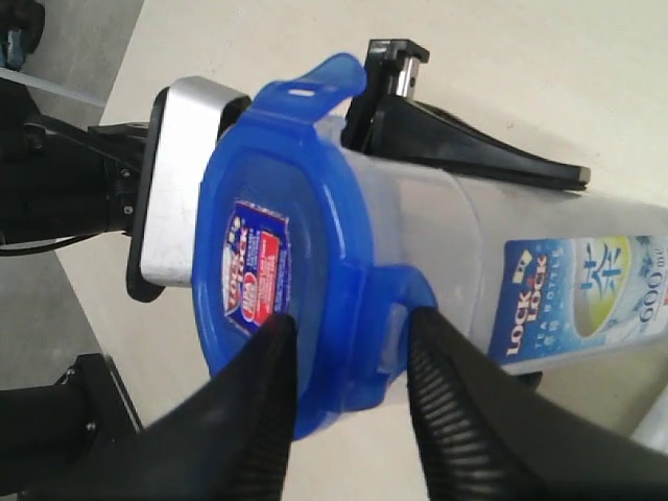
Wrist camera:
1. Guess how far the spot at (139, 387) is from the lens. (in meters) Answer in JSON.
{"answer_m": 0.500}
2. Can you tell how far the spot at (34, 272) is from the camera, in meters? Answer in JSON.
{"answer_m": 2.259}
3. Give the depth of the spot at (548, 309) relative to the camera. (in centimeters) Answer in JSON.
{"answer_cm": 15.6}
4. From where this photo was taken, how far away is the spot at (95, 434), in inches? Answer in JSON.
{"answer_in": 20.5}
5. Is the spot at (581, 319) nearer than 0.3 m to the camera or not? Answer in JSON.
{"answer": true}
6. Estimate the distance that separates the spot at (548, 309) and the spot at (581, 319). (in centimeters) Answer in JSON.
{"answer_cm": 1.9}
